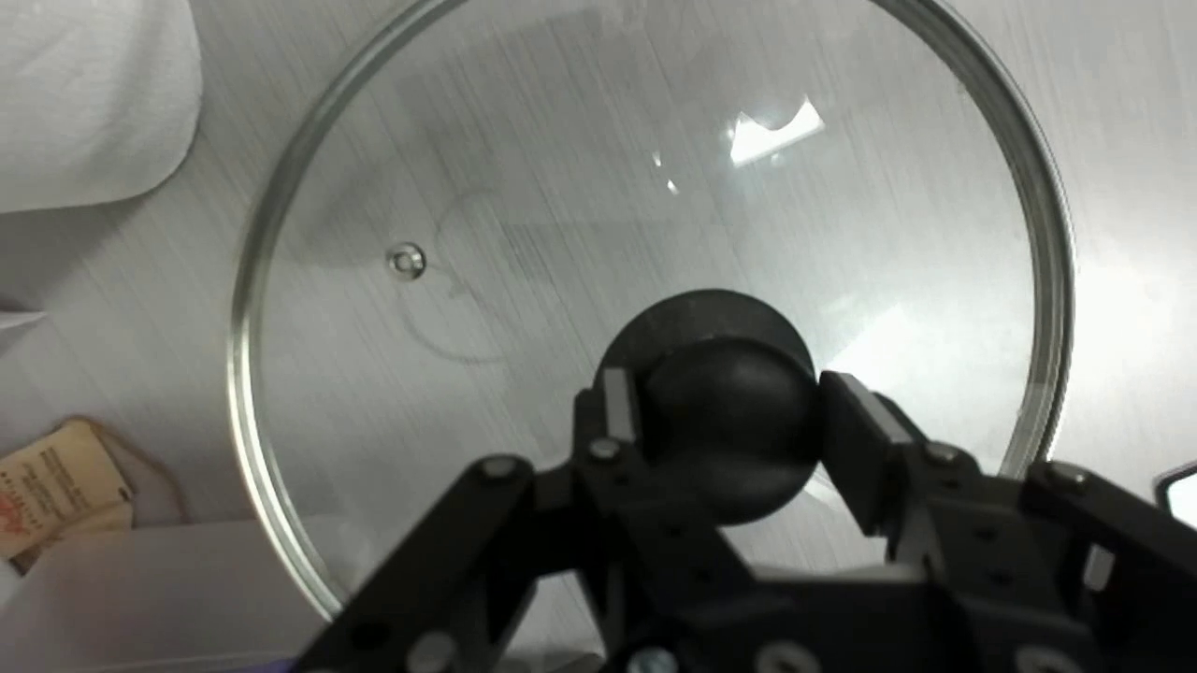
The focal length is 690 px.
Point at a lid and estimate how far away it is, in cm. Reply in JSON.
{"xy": [571, 160], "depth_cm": 29.7}
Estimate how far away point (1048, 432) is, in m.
0.214
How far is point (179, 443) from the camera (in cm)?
31.5
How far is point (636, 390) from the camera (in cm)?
15.8
